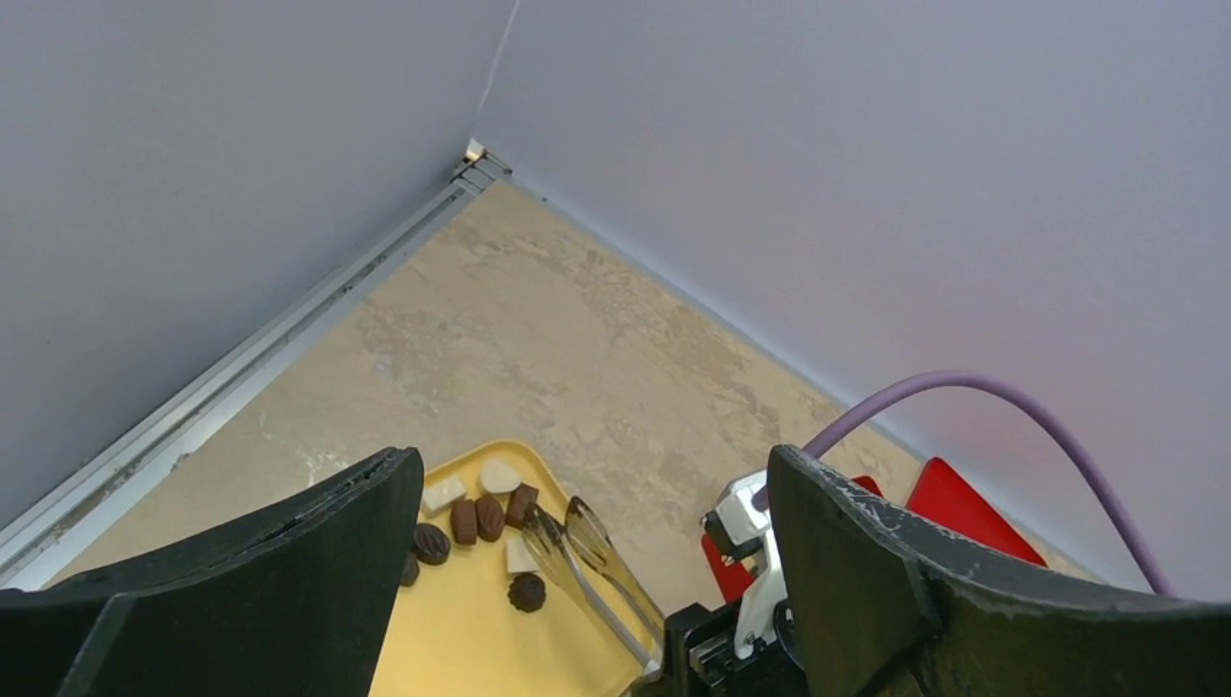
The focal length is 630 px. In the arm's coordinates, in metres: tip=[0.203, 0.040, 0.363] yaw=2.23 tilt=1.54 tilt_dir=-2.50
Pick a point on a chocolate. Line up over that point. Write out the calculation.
Chocolate: pixel (489, 511)
Where the gripper would land: below the picture
Offset right in the picture ~ 0.056 m
Offset up in the picture ~ 0.146 m
Picture right, in the arm's axes = (cos(yaw), sin(yaw)) = (cos(2.23), sin(2.23)) = (-0.612, 0.790)
Picture up, in the arm's axes = (-sin(yaw), cos(yaw)) = (-0.790, -0.612)
Move = offset right * picture right + offset up * picture up = 0.056 * (-0.612, 0.790) + 0.146 * (-0.790, -0.612) = (-0.150, -0.045) m
New position = tip + move = (0.203, 0.040) + (-0.150, -0.045) = (0.053, -0.005) m
Length of the move = sqrt((-0.150)**2 + (-0.045)**2) = 0.157 m
Lined up already (within 0.02 m)? 0.157 >= 0.02, so no
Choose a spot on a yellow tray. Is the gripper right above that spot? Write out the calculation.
Yellow tray: pixel (468, 646)
Where the gripper would land: below the picture
Offset right in the picture ~ 0.059 m
Offset up in the picture ~ 0.049 m
Picture right, in the arm's axes = (cos(yaw), sin(yaw)) = (cos(2.23), sin(2.23)) = (-0.612, 0.790)
Picture up, in the arm's axes = (-sin(yaw), cos(yaw)) = (-0.790, -0.612)
Move = offset right * picture right + offset up * picture up = 0.059 * (-0.612, 0.790) + 0.049 * (-0.790, -0.612) = (-0.075, 0.017) m
New position = tip + move = (0.203, 0.040) + (-0.075, 0.017) = (0.128, 0.057) m
Length of the move = sqrt((-0.075)**2 + 0.017**2) = 0.077 m
Lined up (within 0.02 m)? 0.077 >= 0.02, so no
